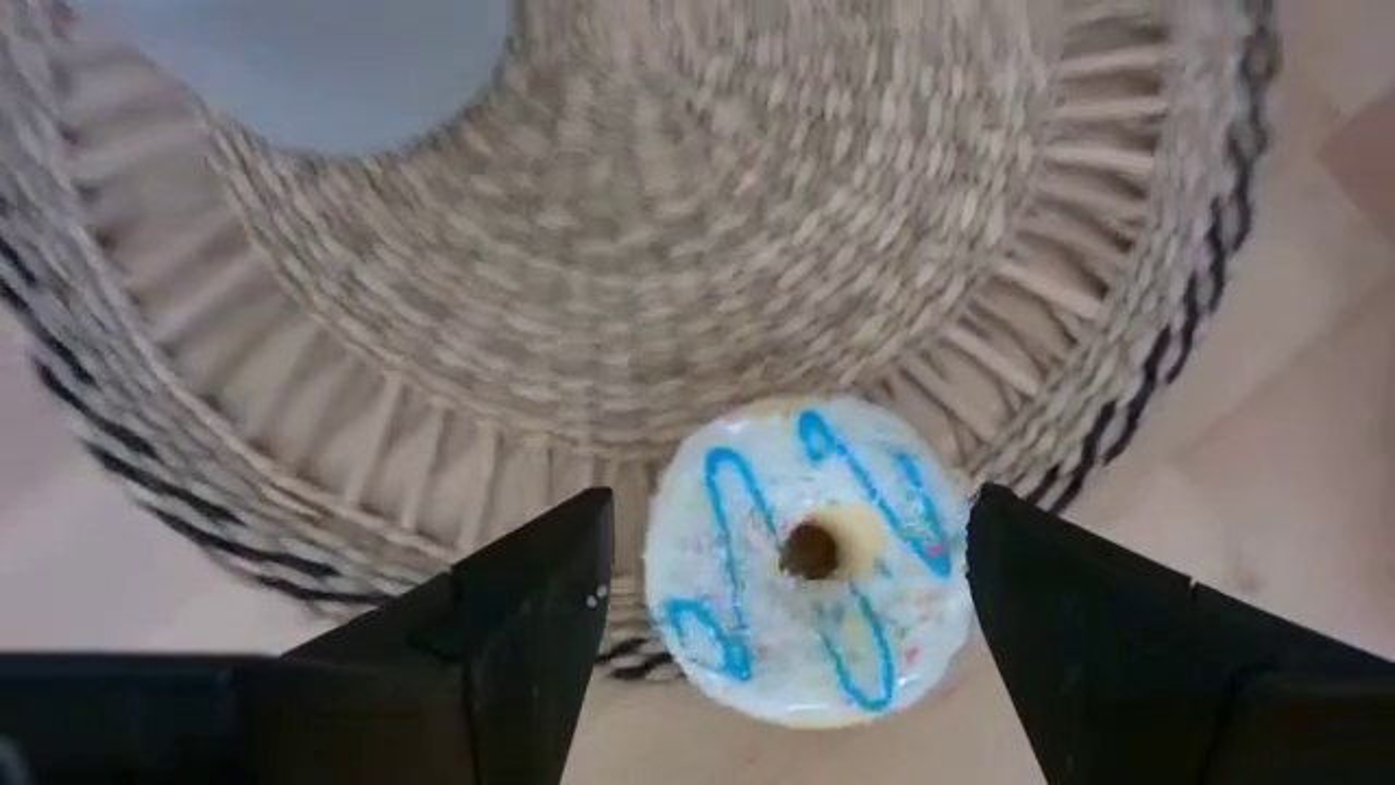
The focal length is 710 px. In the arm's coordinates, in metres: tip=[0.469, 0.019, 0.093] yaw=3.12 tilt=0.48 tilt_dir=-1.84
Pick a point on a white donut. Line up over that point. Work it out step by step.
White donut: pixel (811, 559)
Where the gripper would land: (715, 509)
Gap right in the picture ≈ 0.024 m
Gap up in the picture ≈ -0.012 m
Picture right, in the arm's axes = (cos(yaw), sin(yaw)) = (cos(3.12), sin(3.12)) = (-1.000, 0.022)
Picture up, in the arm's axes = (-sin(yaw), cos(yaw)) = (-0.022, -1.000)
Move = gap right × picture right + gap up × picture up = 0.024 × (-1.000, 0.022) + (-0.012) × (-0.022, -1.000) = (-0.024, 0.013) m
Goal = tip + move = (0.469, 0.019) + (-0.024, 0.013) = (0.445, 0.032) m
Length of the move = √((-0.024)² + 0.013²) = 0.027 m
Lined up before the move (within 0.02 m)? 0.027 ≥ 0.02, so no
